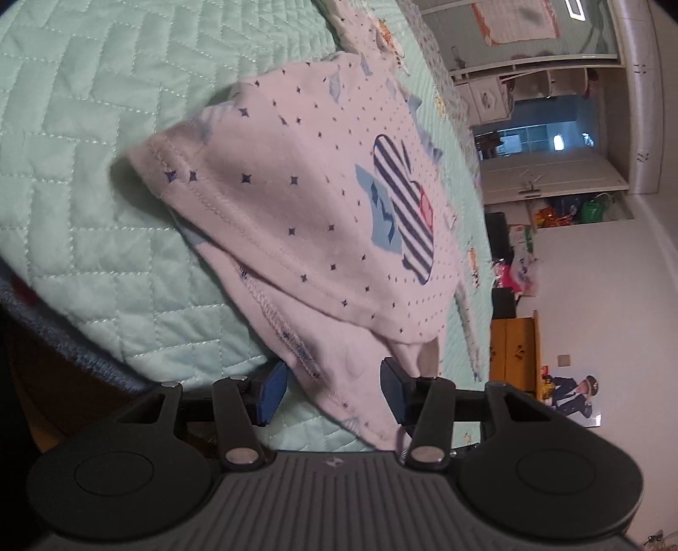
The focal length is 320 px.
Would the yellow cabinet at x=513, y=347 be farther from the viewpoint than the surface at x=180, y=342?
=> Yes
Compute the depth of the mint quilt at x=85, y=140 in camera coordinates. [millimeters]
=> That's 72 mm.
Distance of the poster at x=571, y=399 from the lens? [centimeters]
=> About 143.9 cm from the camera.
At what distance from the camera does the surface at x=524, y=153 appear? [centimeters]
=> 273.4 cm.
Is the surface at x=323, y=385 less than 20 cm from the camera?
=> Yes
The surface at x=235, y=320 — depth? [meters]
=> The surface at x=235, y=320 sits about 0.128 m away.
